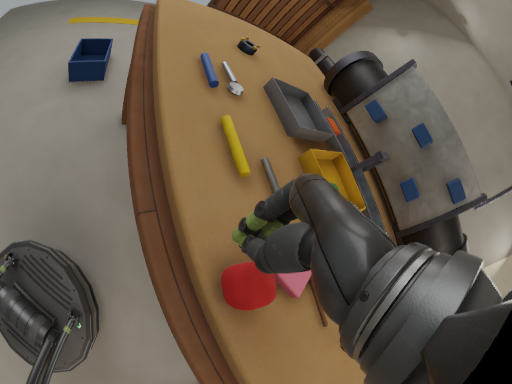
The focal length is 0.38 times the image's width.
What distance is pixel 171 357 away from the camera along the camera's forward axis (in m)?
0.67

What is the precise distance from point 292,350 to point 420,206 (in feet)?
2.33

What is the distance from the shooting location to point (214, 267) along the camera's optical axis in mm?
241

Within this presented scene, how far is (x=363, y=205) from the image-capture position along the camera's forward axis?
50.4cm

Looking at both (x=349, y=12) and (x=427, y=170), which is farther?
(x=349, y=12)

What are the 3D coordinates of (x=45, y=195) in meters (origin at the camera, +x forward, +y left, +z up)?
(0.579, 1.074, -0.018)

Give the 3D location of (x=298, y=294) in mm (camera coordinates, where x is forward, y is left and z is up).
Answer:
(279, -68, -164)

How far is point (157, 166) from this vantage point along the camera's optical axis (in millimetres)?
297

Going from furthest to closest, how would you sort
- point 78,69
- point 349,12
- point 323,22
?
point 323,22 → point 349,12 → point 78,69

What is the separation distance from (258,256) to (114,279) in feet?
3.12

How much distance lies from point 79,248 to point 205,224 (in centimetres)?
88.6

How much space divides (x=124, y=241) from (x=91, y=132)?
2.269 feet

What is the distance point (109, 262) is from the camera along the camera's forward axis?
70.9 centimetres

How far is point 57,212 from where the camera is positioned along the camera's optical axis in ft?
1.99

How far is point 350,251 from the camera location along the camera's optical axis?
70 mm

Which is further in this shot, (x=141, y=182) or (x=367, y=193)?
(x=367, y=193)

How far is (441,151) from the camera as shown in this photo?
1.604 ft

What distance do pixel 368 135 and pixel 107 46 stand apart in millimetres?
1963

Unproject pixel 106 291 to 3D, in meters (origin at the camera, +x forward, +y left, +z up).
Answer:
(0.642, 0.699, -0.465)

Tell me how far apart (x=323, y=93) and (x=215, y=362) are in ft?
3.56

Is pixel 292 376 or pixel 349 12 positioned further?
pixel 349 12

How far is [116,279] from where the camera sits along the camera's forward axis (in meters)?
0.70

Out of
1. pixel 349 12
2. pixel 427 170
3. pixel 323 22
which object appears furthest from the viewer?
pixel 323 22
